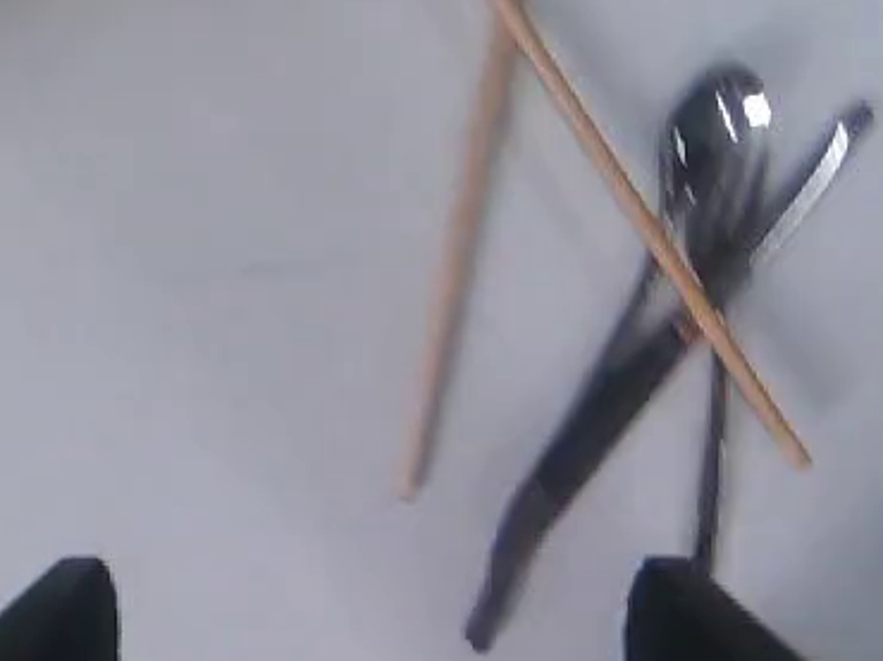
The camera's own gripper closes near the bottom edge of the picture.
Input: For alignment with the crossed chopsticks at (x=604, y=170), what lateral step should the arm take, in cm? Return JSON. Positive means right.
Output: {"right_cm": 7.4}
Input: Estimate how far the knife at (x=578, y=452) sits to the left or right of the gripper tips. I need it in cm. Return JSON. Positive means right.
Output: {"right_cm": 6.4}
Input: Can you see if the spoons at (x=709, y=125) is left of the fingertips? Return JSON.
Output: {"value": false}
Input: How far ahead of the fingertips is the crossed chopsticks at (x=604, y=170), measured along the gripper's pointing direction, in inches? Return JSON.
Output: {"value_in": 10.0}
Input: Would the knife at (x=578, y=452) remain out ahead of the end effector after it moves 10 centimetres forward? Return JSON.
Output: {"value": true}
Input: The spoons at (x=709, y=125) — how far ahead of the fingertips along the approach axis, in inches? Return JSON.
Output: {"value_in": 10.7}
